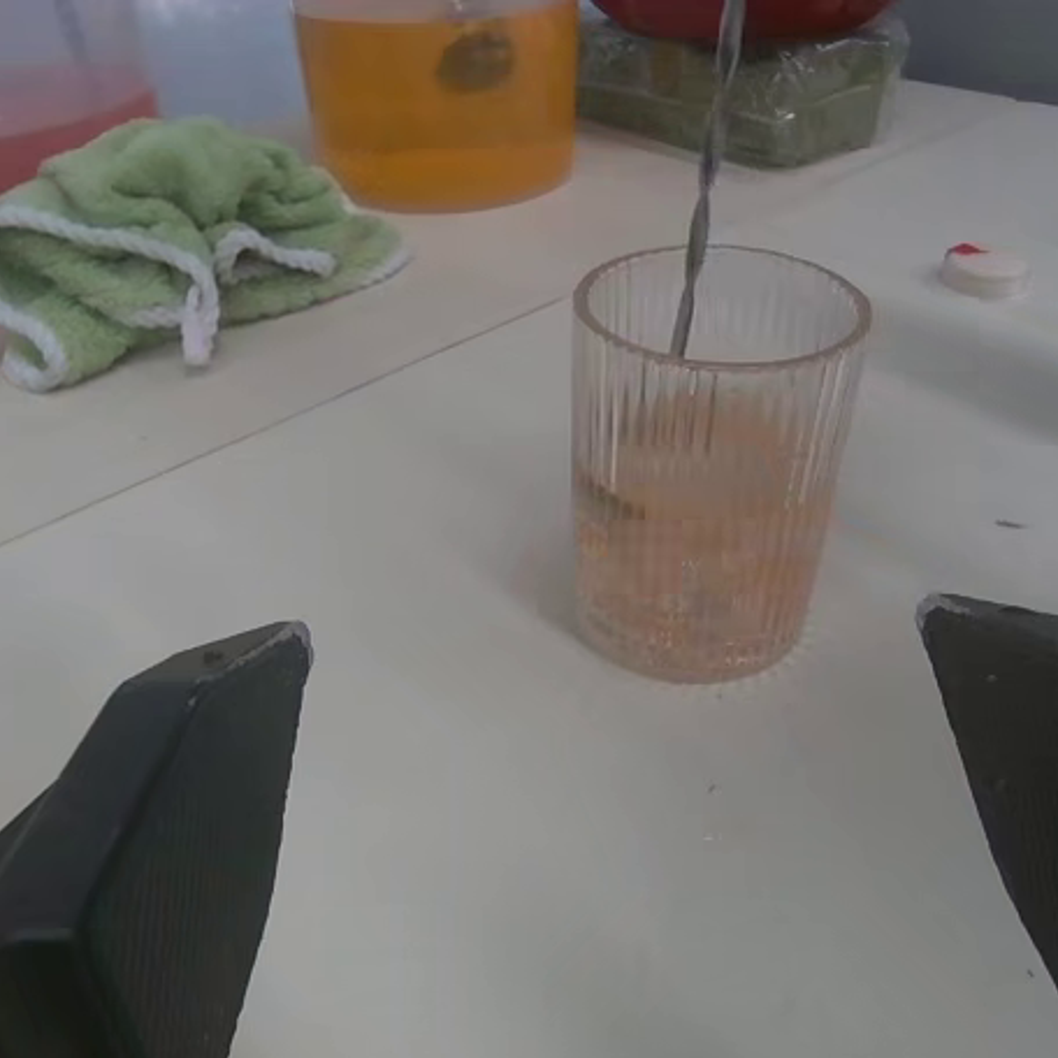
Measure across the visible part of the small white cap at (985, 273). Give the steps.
Real size ≈ 4.0 cm
Endpoints: (942, 262), (1028, 284)
Size in the image = sqrt((1028 - 942)^2 + (284 - 262)^2) = 89 px
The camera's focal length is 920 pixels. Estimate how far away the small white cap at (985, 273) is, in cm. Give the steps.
Distance from the camera = focal length * real size / size in the image = 920 * 4.0 / 89 = 41.3 cm
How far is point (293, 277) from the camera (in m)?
0.43
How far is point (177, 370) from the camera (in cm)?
39.1
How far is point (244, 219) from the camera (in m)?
0.42
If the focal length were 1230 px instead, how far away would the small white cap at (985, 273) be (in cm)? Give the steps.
Distance from the camera = focal length * real size / size in the image = 1230 * 4.0 / 89 = 55.3 cm
